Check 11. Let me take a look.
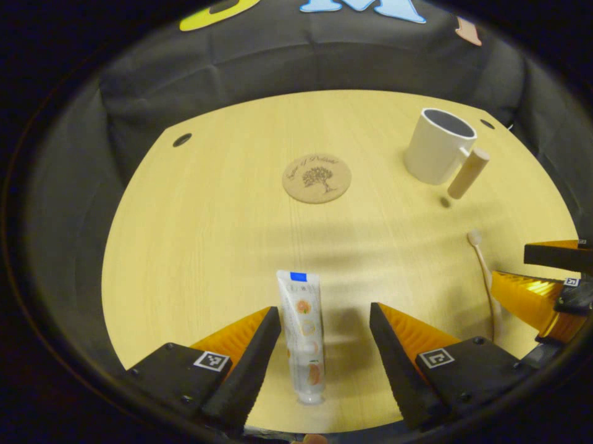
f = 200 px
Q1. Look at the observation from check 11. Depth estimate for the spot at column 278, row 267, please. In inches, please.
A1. 8.1 in

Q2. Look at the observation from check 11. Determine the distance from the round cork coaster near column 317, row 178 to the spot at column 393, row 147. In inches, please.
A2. 5.9 in

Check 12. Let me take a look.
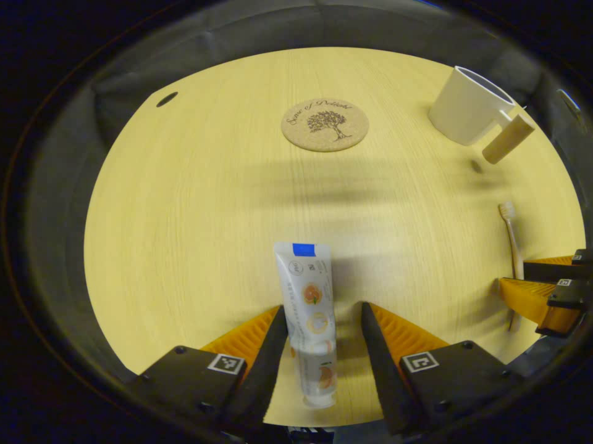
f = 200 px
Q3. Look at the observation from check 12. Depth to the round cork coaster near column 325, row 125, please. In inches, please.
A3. 7.0 in

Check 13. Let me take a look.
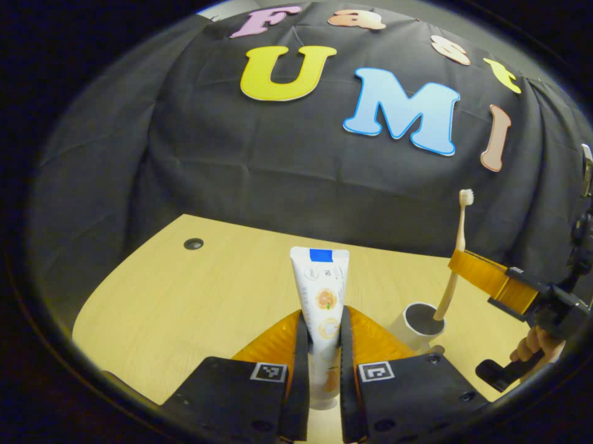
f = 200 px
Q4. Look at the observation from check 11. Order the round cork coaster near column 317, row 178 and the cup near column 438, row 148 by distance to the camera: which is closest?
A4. the cup

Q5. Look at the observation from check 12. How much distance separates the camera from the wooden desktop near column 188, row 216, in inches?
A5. 6.8 in

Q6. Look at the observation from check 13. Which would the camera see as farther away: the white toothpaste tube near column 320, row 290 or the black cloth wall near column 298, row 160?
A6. the black cloth wall

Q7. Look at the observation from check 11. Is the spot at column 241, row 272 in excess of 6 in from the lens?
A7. yes

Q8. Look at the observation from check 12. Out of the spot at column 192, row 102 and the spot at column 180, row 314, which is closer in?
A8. the spot at column 180, row 314

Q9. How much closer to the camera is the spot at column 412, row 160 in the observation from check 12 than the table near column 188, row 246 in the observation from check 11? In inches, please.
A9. 3.1 in

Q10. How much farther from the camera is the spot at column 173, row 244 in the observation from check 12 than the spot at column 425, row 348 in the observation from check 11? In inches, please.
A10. 4.0 in

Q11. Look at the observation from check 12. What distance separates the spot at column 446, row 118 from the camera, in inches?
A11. 5.8 in

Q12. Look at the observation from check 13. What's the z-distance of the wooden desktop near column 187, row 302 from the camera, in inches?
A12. 13.2 in

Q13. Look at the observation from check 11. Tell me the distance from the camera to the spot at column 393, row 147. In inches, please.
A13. 10.9 in

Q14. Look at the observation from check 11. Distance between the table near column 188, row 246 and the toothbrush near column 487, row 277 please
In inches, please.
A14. 15.2 in

